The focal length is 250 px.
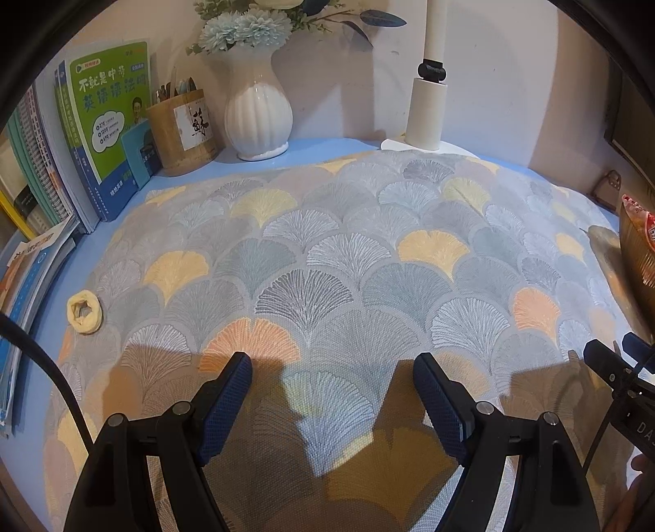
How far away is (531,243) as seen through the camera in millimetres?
180

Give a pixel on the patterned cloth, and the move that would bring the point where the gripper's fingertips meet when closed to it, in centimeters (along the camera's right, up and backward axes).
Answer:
(328, 253), offset (0.0, 5.8, -3.9)

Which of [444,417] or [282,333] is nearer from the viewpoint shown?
[444,417]

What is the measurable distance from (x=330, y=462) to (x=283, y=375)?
0.158ft

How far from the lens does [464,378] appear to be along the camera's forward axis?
11.4 cm

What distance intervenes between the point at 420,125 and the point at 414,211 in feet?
0.552

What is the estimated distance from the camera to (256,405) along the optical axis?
10.8 centimetres

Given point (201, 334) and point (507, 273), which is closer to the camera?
point (201, 334)

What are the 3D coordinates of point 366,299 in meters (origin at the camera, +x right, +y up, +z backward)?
(0.023, -0.007, -0.147)

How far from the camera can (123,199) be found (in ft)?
0.857

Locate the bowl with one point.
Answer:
[633,253]

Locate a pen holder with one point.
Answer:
[184,130]

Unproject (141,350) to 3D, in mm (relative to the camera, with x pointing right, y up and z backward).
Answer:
(-116, -39, -122)

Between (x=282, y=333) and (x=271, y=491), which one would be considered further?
(x=282, y=333)

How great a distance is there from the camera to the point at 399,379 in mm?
116

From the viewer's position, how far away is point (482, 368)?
11.6cm

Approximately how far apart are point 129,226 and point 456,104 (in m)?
0.478

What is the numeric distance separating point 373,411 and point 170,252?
18.6cm

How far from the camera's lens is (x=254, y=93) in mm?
226

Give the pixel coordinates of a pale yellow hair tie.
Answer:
[85, 311]

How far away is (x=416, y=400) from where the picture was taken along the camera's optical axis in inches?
4.30
